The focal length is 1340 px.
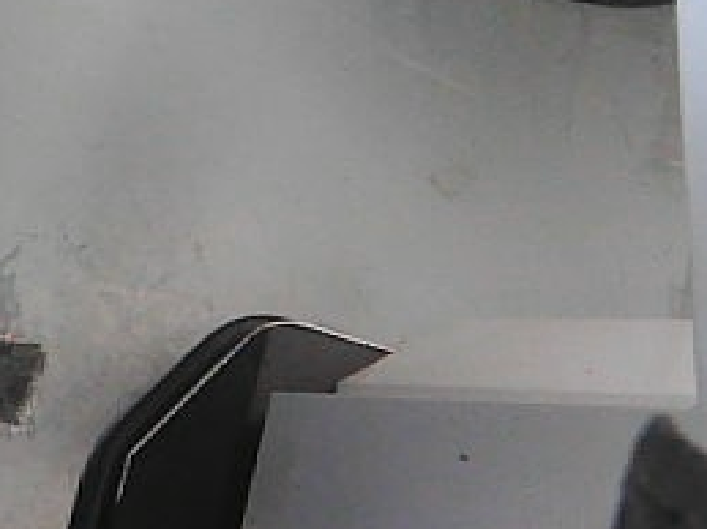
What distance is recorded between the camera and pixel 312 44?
113.2cm

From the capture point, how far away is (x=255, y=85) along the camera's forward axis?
1107 mm

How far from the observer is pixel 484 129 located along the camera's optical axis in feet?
3.857

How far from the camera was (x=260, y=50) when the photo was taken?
1.114 m

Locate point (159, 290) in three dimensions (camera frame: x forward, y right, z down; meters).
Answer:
(1.050, -0.153, 0.021)

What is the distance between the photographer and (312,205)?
110.7cm

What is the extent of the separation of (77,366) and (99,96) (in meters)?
0.218

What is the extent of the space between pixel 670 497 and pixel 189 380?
905 millimetres

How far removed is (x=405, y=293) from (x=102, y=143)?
0.280 metres

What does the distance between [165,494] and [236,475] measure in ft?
0.177

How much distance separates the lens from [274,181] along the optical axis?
109.9cm

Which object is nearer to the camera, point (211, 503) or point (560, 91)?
point (211, 503)

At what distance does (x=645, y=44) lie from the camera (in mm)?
1248

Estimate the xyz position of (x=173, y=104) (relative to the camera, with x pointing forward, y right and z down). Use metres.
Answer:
(1.079, -0.146, -0.130)

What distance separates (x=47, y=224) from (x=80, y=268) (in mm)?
43

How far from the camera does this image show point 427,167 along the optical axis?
115.0cm

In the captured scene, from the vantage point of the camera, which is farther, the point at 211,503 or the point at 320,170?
the point at 320,170

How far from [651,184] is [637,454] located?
3.738 ft

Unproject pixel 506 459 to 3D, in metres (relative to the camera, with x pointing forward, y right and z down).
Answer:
(0.638, 0.070, 0.091)

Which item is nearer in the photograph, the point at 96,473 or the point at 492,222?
the point at 96,473

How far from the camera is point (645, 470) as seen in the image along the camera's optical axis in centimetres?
10.8
